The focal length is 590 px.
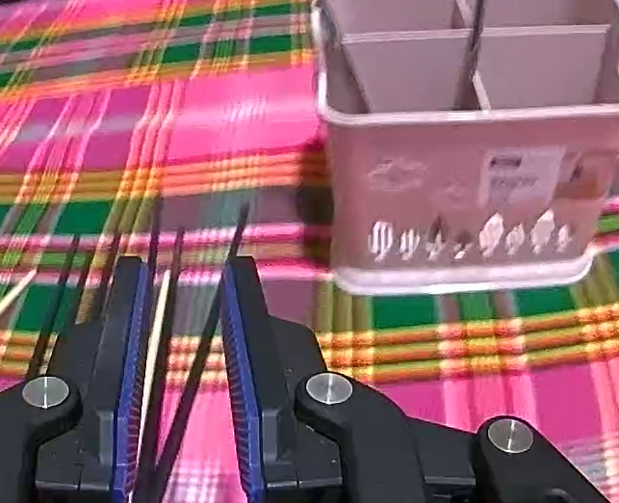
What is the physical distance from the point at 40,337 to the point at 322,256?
0.539ft

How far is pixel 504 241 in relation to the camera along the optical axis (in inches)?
11.53

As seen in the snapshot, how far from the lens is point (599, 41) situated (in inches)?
10.00

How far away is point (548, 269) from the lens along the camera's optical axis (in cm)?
30.6

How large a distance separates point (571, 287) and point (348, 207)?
13.5 cm

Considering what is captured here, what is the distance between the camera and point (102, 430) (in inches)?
3.01

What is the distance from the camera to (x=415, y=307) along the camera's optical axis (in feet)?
1.01

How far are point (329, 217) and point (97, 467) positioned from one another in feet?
0.96

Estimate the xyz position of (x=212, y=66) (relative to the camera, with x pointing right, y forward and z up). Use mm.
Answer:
(-81, 480, 156)

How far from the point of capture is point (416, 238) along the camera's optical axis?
294mm

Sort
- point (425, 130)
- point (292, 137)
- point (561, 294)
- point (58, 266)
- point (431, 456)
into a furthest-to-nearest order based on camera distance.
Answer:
point (292, 137) → point (58, 266) → point (561, 294) → point (425, 130) → point (431, 456)

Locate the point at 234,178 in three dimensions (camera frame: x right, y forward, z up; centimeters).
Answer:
(-4.9, 38.6, 4.8)

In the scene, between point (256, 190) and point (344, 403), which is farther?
point (256, 190)

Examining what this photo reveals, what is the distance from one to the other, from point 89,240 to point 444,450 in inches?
12.72

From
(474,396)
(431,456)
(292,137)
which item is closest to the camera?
(431,456)

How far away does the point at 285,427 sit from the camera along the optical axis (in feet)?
0.27

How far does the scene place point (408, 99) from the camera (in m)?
0.28

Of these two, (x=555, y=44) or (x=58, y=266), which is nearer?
(x=555, y=44)

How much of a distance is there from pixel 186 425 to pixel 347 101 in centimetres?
17.1

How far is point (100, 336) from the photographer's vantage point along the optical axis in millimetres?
94

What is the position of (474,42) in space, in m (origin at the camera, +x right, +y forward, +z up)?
(0.079, 0.256, 0.091)

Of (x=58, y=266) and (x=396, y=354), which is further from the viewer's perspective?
(x=58, y=266)

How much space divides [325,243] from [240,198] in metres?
0.07
